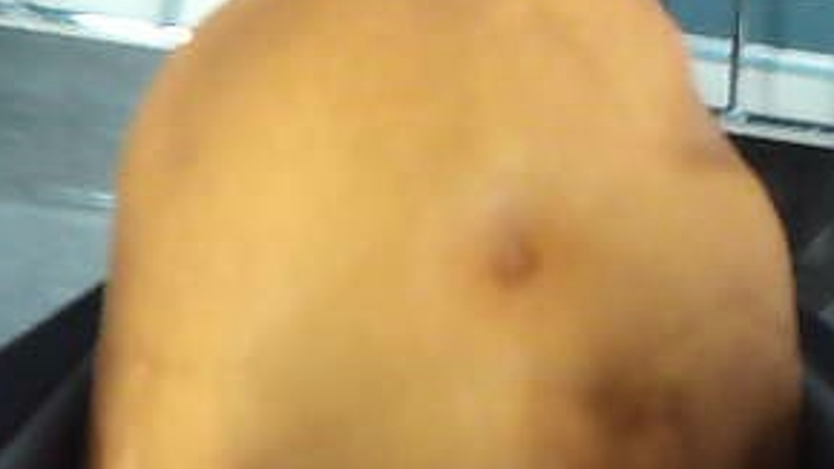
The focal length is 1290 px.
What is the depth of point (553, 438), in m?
0.081
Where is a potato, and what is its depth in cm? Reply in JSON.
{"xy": [452, 346], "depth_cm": 8.1}
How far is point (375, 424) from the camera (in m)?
0.080
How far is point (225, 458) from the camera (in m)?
0.080
